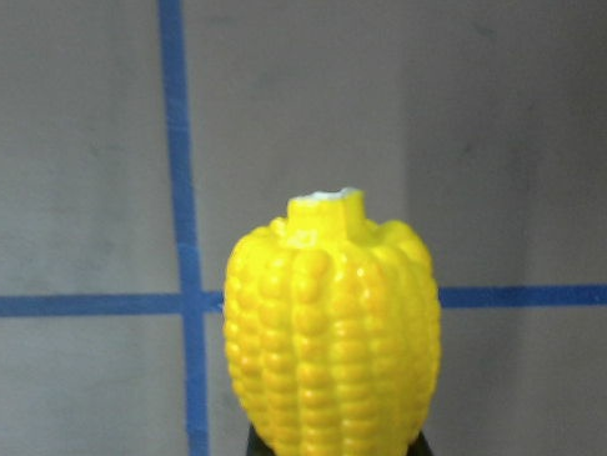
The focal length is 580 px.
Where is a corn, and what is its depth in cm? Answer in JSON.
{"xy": [332, 306], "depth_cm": 11.3}
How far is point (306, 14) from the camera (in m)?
0.24
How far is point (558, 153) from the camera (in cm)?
25.0
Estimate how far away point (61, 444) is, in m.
0.27
